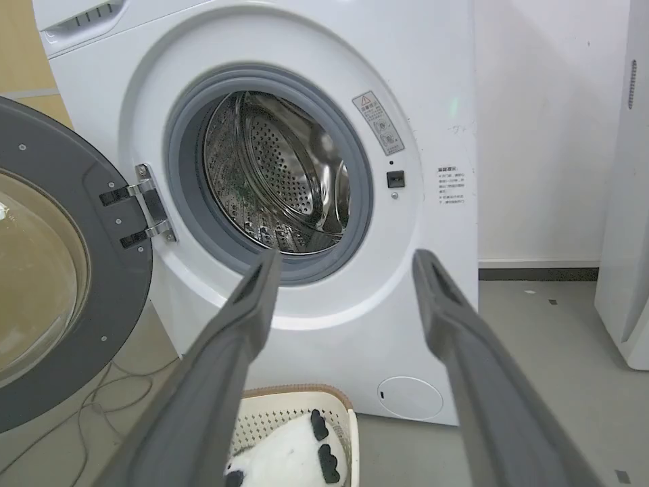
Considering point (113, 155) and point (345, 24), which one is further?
point (113, 155)

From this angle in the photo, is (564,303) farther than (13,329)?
Yes

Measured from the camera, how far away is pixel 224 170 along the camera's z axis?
0.66 m

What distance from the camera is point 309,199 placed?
0.89 metres

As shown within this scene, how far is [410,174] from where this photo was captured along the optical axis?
1.361 ft

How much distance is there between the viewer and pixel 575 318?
0.77 m

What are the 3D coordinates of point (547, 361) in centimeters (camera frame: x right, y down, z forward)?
(48.2, 25.5, 68.6)

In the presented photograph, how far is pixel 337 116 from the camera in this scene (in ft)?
1.35

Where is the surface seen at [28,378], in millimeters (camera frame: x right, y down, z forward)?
(-424, 194, 479)

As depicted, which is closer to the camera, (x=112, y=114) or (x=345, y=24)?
(x=345, y=24)

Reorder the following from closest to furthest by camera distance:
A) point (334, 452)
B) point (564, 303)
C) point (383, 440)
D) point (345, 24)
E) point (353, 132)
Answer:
1. point (345, 24)
2. point (353, 132)
3. point (334, 452)
4. point (383, 440)
5. point (564, 303)

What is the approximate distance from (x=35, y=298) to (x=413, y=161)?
19.81 inches

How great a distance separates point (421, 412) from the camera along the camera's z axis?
1.925 ft

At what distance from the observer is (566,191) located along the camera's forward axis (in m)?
0.79

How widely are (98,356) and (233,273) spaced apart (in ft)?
0.80

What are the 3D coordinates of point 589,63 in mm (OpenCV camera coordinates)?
(573, -390, 668)

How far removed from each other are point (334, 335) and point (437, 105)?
1.253ft

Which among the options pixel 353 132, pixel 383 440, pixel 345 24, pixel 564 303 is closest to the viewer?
pixel 345 24

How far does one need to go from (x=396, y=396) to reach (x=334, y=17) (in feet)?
1.90

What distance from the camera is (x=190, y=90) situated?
1.542ft

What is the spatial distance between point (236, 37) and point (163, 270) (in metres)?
0.42

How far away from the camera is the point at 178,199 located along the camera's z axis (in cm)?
56.0

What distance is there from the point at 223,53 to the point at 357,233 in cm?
29.6
